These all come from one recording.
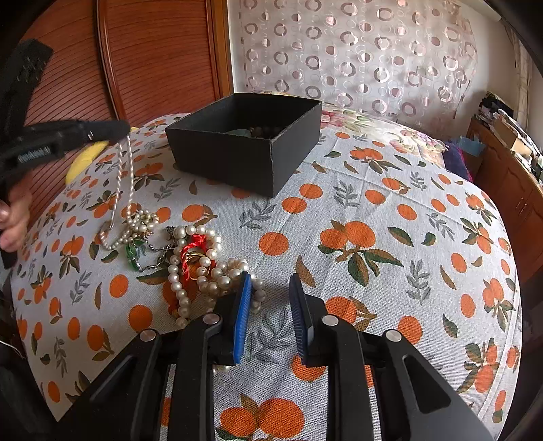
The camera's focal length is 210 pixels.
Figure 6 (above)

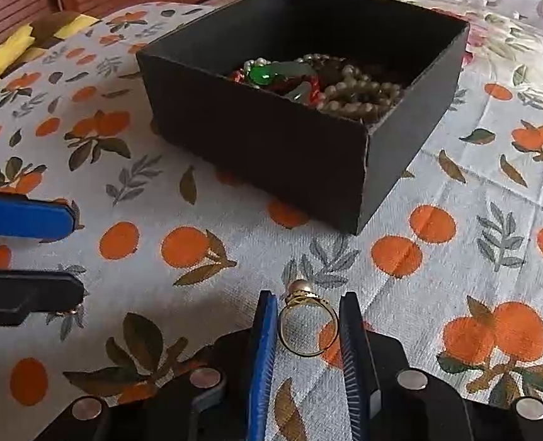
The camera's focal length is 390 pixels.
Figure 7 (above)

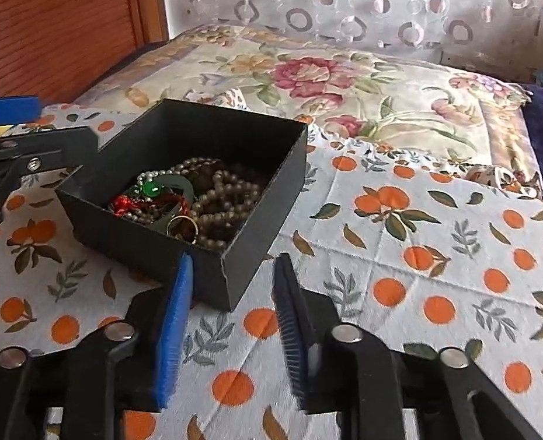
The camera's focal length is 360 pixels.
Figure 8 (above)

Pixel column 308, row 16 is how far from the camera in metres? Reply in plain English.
That's 1.826 m.
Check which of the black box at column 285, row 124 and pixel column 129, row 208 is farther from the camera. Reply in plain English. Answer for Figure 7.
Pixel column 129, row 208 lies farther out.
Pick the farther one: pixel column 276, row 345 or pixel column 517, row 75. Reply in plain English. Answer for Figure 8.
My answer is pixel column 517, row 75.
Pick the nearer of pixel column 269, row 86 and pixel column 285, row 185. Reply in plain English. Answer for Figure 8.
Pixel column 285, row 185 is closer to the camera.
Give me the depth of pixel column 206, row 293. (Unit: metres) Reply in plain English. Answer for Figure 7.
Around 0.149 m.
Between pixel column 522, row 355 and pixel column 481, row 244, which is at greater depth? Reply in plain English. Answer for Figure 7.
I think pixel column 481, row 244.
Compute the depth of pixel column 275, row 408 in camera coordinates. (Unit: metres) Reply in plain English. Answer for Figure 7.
Roughly 0.118 m from the viewpoint.
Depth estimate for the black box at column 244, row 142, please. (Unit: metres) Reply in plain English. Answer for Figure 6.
Roughly 0.148 m.
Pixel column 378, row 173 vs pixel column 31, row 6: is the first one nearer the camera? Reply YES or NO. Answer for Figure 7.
YES
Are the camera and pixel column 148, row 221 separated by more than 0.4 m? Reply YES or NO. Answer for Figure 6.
NO
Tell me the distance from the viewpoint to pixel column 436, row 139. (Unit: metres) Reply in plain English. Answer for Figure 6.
Roughly 1.393 m.
